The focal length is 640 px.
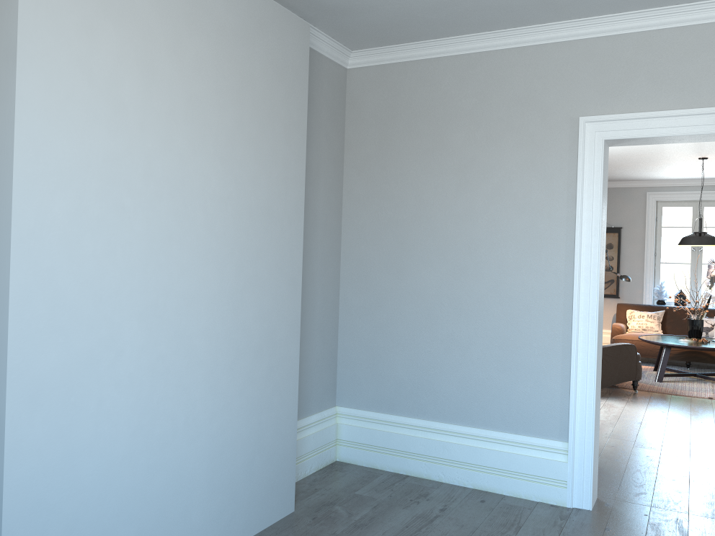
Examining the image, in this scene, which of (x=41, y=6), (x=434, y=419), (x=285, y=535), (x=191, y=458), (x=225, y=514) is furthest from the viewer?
(x=434, y=419)

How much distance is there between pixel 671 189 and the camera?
390 inches

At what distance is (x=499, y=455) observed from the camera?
12.5 feet

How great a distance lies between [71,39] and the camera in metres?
2.11

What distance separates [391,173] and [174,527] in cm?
249

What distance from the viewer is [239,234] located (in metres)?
2.93

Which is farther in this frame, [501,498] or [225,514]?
[501,498]

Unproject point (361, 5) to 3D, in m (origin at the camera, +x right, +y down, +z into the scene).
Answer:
(0.02, -1.43, 3.46)

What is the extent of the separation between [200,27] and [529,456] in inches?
113

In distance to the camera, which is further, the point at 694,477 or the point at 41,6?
the point at 694,477

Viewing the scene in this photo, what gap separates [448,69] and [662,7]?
4.00 feet

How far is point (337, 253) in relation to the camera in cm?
431

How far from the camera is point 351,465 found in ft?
13.9

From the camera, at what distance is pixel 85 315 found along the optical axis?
2.20 m

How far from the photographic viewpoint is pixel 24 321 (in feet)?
6.55

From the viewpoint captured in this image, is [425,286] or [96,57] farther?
[425,286]

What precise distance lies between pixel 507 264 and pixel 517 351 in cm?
52

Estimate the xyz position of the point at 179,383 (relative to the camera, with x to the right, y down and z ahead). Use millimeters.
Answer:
(-729, 474, 2622)

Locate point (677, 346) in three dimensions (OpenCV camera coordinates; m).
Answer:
(3.71, 0.92, 7.46)

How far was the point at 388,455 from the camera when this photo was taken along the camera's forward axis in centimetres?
413

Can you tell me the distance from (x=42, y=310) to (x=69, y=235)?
26cm

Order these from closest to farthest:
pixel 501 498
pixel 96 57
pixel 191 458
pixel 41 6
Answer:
pixel 41 6
pixel 96 57
pixel 191 458
pixel 501 498

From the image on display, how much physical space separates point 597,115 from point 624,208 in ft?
23.9
